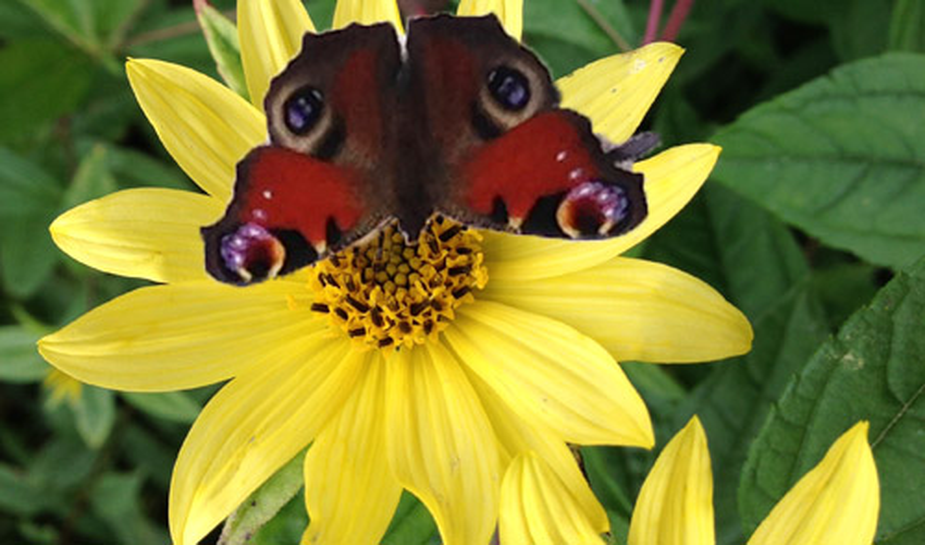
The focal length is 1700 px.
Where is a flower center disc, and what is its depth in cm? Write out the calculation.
Location: (400, 283)
Edge pixels: (313, 309), (481, 257)
Size in the image = sqrt((481 - 313)^2 + (309 - 257)^2) = 176 px
Physical size ≈ 2.3 cm
Depth = focal length * physical size / size in the image = 1700 * 2.3 / 176 = 22.2 cm
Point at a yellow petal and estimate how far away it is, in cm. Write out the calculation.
Location: (180, 337)
Edge pixels: (43, 355), (324, 322)
Size in the image = sqrt((324 - 43)^2 + (355 - 322)^2) = 283 px
Physical size ≈ 3.5 cm
Depth = focal length * physical size / size in the image = 1700 * 3.5 / 283 = 21.0 cm
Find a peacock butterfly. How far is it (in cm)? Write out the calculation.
Location: (417, 148)
Edge pixels: (239, 167), (650, 133)
Size in the image = sqrt((650 - 239)^2 + (167 - 133)^2) = 412 px
Physical size ≈ 4.6 cm
Depth = focal length * physical size / size in the image = 1700 * 4.6 / 412 = 19.0 cm
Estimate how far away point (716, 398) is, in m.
0.250
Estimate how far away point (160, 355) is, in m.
0.211
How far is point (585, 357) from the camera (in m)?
0.207
